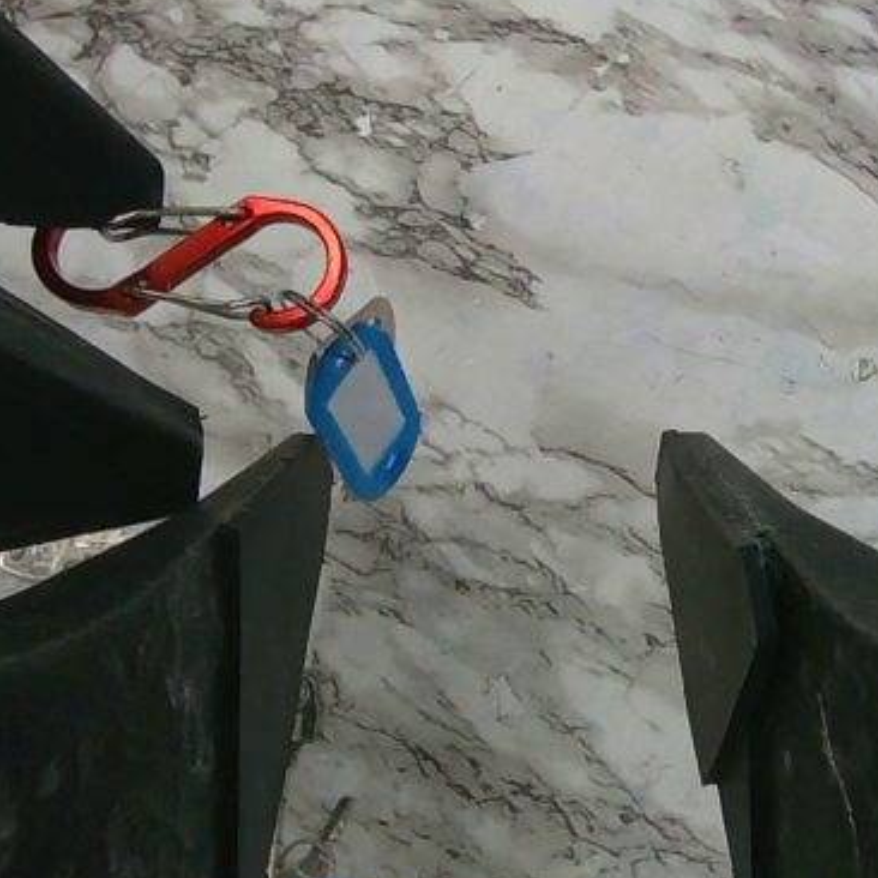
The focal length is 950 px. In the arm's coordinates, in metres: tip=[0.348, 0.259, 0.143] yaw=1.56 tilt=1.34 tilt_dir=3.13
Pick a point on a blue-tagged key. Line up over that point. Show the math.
Blue-tagged key: at (363, 413)
Spot straight below the gripper: (515, 600)
Error right in the picture ≈ -0.025 m
Error up in the picture ≈ 0.015 m
Picture right, in the arm's axes = (cos(yaw), sin(yaw)) = (cos(1.56), sin(1.56)) = (0.011, 1.000)
Picture up, in the arm's axes = (-sin(yaw), cos(yaw)) = (-1.000, 0.011)
Move = error right × picture right + error up × picture up = -0.025 × (0.011, 1.000) + 0.015 × (-1.000, 0.011) = (-0.015, -0.025) m
Target = tip + move = (0.348, 0.259) + (-0.015, -0.025) = (0.333, 0.234) m
Length of the move = √((-0.015)² + (-0.025)²) = 0.029 m
Lined up before moving (within 0.02 m)? 0.029 ≥ 0.02, so no
